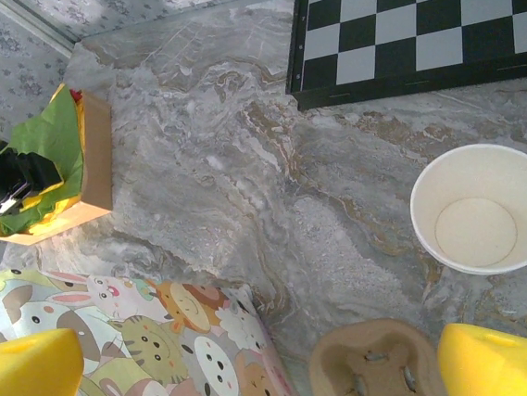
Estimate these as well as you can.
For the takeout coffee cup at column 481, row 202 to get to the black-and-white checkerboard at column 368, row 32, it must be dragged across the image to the left.
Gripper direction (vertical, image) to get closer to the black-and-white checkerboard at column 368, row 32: up.
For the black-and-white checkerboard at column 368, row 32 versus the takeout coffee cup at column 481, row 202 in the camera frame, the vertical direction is up.
